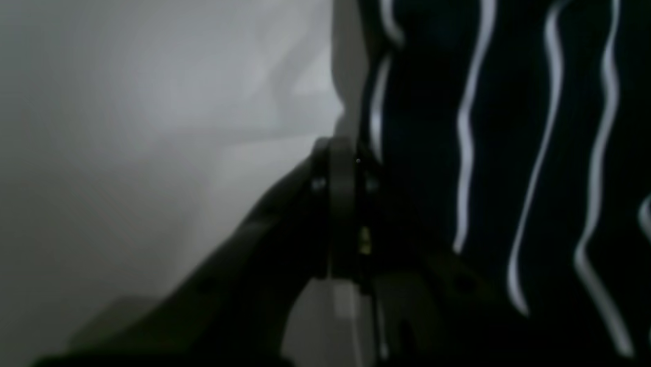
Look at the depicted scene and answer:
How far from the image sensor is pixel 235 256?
6.9cm

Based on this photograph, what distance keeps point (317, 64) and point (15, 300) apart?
4.94 inches

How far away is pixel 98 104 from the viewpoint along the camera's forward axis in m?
0.11

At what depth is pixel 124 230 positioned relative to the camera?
0.11 meters

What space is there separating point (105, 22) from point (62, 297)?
3.55 inches

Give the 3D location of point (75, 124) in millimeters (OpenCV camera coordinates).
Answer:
(-81, -19, 109)

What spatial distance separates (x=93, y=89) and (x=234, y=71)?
4.5cm

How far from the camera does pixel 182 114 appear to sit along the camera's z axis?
0.369 feet

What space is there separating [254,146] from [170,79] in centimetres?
3.5

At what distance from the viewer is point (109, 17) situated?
10.8cm

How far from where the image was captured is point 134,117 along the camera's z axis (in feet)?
0.36

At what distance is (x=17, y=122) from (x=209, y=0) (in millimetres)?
73

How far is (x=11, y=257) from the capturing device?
108mm

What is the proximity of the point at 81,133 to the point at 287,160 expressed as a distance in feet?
0.22

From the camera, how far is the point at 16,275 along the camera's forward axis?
108 mm

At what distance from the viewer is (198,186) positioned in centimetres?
11.4

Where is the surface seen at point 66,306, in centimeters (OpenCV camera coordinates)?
(-8.4, 4.0, 11.1)

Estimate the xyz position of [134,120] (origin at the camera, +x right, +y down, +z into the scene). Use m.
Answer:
(-0.063, -0.021, 0.111)
